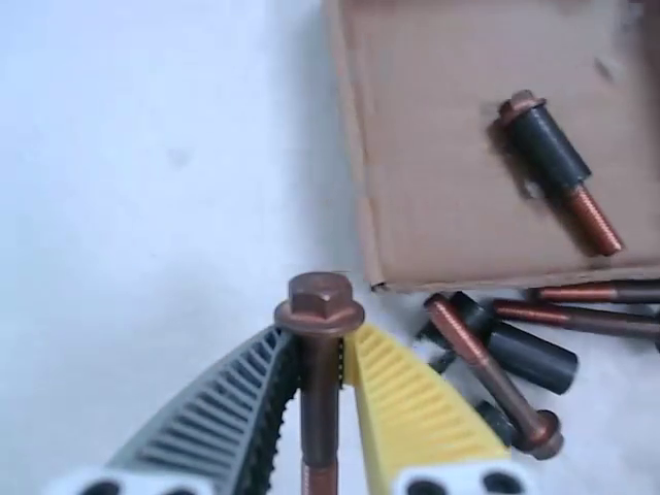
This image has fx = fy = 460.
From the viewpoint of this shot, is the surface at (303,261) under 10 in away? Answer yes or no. Yes.
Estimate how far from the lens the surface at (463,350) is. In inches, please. Close to 7.5 in.
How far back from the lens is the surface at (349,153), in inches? About 8.4 in.
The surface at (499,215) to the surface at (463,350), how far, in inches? That's roughly 2.5 in.
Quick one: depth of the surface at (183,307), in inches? About 8.6 in from the camera.
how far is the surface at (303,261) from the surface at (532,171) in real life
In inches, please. Around 4.3 in, point to point.
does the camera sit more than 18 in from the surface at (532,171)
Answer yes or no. No.
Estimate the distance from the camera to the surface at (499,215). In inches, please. I'd say 8.1 in.
